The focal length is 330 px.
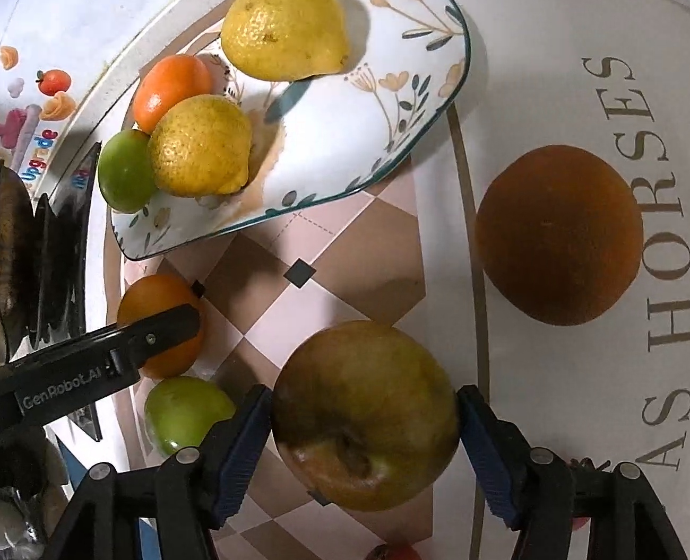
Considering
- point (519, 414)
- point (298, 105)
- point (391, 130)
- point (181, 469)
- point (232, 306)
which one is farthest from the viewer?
point (232, 306)

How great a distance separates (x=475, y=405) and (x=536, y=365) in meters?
0.040

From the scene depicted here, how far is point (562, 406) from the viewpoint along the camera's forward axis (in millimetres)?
102

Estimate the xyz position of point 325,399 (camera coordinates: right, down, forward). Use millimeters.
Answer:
(-6, 33, 86)

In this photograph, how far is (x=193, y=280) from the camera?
19.8 centimetres

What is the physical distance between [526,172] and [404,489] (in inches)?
3.79

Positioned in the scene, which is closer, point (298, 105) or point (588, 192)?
point (588, 192)

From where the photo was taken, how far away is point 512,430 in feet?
0.248

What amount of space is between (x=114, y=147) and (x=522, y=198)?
242 millimetres

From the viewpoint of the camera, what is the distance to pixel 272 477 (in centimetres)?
16.3

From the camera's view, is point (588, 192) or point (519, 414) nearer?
point (588, 192)

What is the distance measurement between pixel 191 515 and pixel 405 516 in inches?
4.74

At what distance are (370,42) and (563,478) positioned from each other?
198 mm

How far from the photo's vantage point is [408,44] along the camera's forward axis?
0.425 feet

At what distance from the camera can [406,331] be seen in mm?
134

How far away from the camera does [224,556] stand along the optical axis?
0.187 m

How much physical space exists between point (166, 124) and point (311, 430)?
0.481ft

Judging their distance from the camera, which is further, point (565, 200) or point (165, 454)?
point (165, 454)

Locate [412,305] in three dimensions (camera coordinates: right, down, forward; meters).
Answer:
(0.028, 0.010, 0.134)

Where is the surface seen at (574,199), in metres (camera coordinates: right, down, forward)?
(0.058, -0.022, 0.067)

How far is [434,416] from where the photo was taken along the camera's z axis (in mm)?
84

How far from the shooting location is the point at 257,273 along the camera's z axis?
0.565 feet

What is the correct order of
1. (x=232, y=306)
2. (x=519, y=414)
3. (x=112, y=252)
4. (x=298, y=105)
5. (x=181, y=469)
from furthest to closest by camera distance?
(x=112, y=252), (x=232, y=306), (x=298, y=105), (x=519, y=414), (x=181, y=469)
